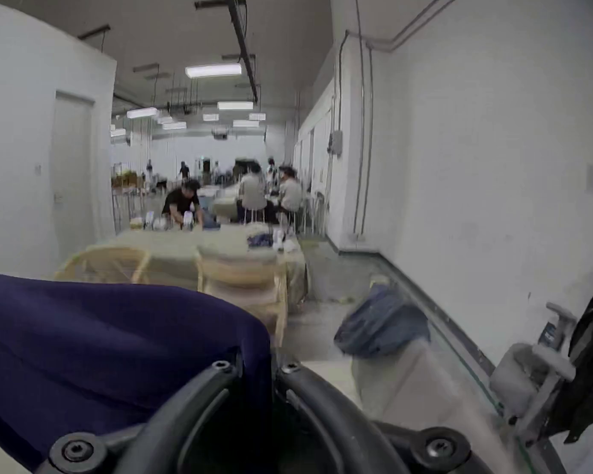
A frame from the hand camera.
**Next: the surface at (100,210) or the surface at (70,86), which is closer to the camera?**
The surface at (70,86).

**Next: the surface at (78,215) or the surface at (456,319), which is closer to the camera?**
The surface at (456,319).

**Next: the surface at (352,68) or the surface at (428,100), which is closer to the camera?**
The surface at (428,100).

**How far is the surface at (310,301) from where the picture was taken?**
223 cm.

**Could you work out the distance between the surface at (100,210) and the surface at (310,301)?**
349 cm.

